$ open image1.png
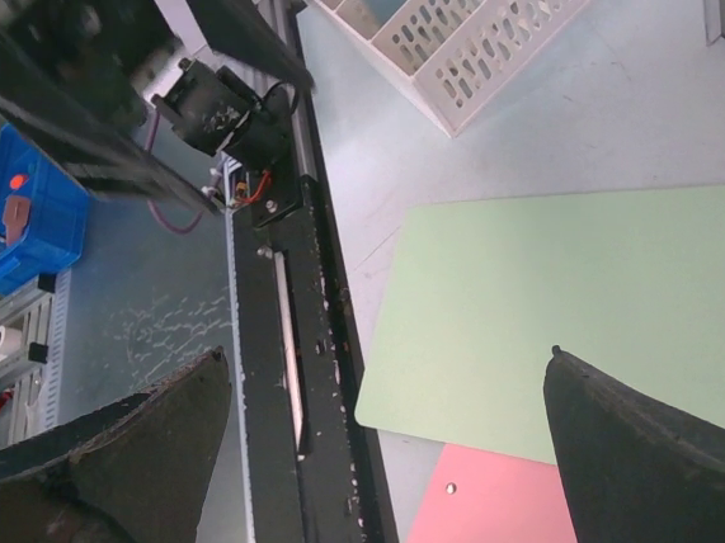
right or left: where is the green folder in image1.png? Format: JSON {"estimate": "right"}
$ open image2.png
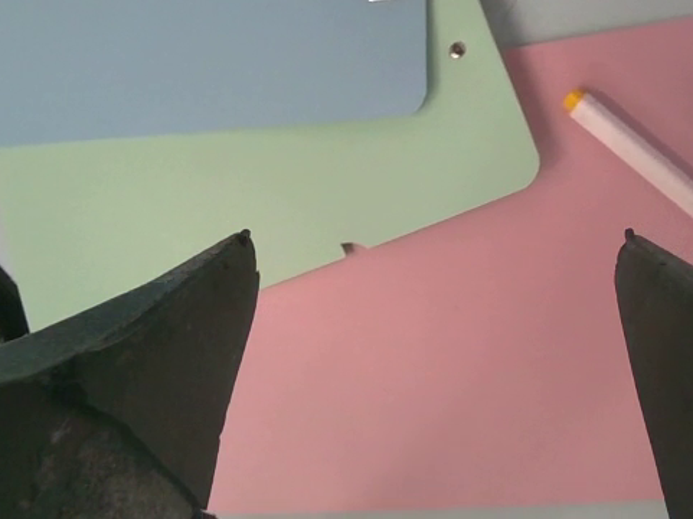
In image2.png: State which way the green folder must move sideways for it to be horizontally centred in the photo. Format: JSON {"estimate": "right"}
